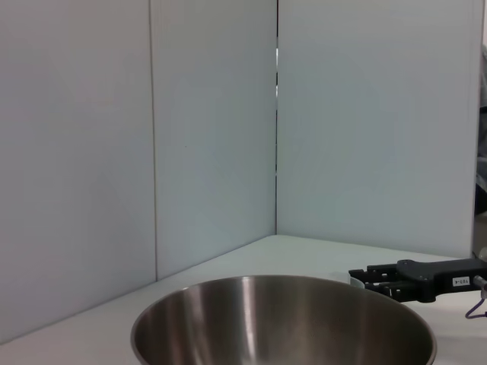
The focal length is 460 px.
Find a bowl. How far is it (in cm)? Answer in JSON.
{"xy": [283, 322], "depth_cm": 44.0}
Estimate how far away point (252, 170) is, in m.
0.947
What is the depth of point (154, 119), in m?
0.692
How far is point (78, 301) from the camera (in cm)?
59.1
